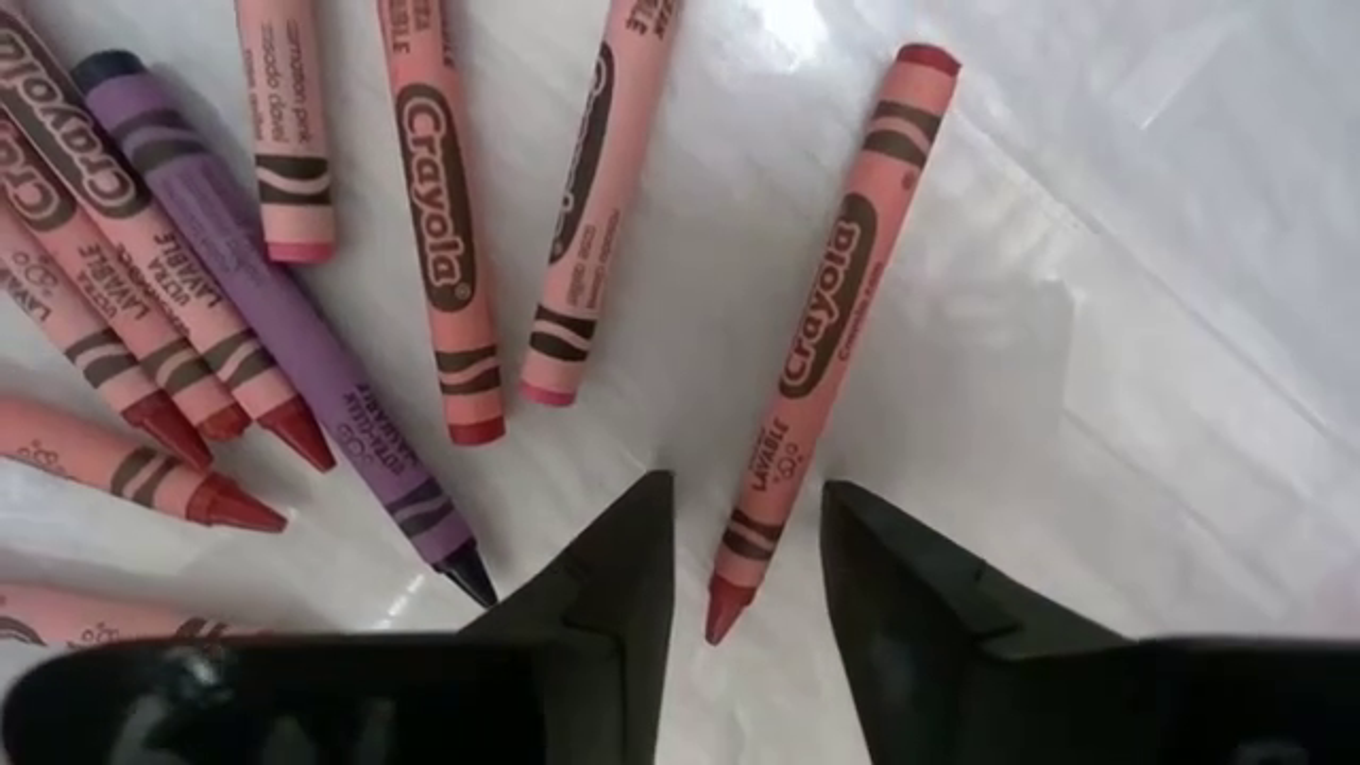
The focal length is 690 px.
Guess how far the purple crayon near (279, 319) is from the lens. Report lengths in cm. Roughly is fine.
10 centimeters
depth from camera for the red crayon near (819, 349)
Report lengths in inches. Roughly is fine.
4 inches
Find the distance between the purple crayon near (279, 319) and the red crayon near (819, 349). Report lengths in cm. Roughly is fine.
8 centimeters
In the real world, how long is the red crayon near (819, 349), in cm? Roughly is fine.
9 centimeters
